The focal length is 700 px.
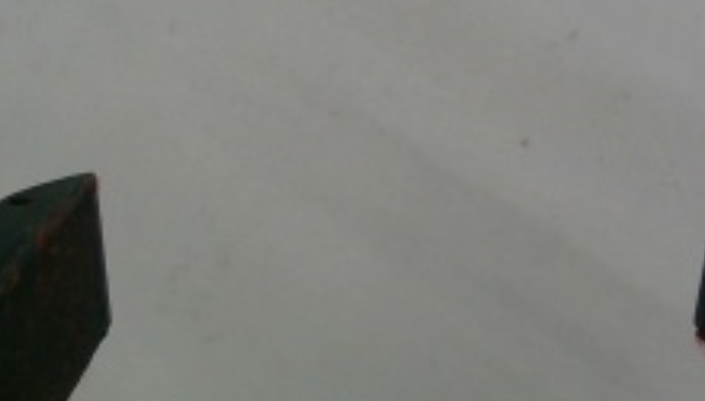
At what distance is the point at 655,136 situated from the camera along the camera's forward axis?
23.1 cm

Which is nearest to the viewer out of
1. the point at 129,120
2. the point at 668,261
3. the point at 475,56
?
the point at 668,261

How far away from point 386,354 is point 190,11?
6.02 inches

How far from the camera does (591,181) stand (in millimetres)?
233

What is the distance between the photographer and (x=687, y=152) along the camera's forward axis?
22.8 centimetres

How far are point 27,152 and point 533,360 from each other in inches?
8.31

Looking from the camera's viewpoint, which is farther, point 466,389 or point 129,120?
point 129,120

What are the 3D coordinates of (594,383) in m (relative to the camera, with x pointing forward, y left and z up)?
(0.225, -0.076, -0.058)

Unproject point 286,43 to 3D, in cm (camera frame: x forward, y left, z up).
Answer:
(26.4, 2.5, 6.0)

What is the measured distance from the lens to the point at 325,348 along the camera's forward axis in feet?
0.80

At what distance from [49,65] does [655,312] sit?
0.25m

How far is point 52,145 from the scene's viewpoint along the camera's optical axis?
0.915 ft

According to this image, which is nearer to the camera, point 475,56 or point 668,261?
point 668,261

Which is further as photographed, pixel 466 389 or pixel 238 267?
pixel 238 267

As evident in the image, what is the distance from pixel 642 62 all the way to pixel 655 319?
0.09 m

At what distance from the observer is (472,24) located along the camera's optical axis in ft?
0.82

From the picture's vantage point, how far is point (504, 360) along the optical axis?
231 millimetres

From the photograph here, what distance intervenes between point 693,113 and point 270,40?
15.1cm

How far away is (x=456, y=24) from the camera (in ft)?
0.82

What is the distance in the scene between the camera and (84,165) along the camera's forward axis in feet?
0.90

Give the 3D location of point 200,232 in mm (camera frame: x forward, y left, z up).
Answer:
(260, 57, -12)

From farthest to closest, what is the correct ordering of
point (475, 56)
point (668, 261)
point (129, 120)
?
point (129, 120)
point (475, 56)
point (668, 261)

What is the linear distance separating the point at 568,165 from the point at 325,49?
0.319 feet
